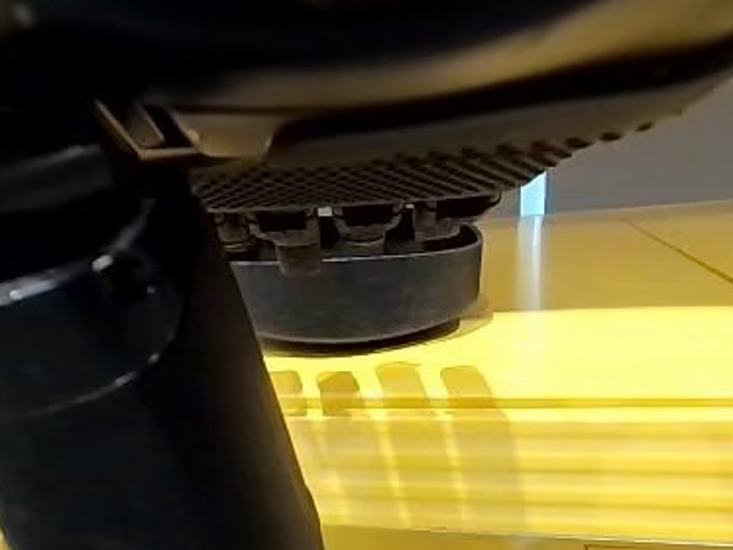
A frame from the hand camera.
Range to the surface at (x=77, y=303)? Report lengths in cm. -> Around 5.4 cm
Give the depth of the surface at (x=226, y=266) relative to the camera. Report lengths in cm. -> Around 7.1 cm
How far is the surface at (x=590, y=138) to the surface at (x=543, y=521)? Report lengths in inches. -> Around 4.9 in
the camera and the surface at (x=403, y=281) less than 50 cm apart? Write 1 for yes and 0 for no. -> 1
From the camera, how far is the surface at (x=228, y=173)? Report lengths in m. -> Around 0.068 m
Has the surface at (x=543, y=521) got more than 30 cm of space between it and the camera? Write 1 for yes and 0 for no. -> 0
